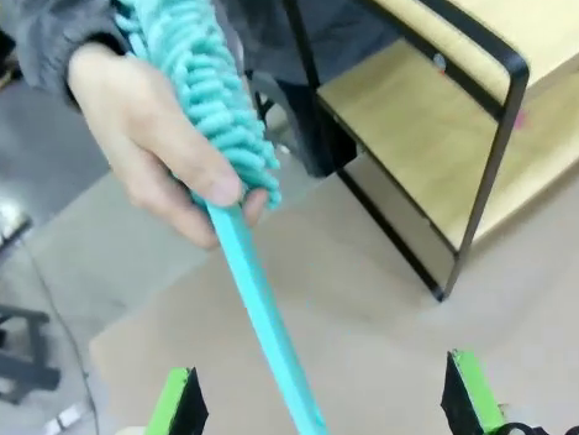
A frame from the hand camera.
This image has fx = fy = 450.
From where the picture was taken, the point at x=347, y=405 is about 44 cm away.
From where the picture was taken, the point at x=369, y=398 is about 43 cm away.
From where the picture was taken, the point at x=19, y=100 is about 231 cm away.
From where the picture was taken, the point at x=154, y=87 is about 21 cm away.
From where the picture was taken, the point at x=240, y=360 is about 48 cm away.
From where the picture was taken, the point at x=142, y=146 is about 22 cm away.
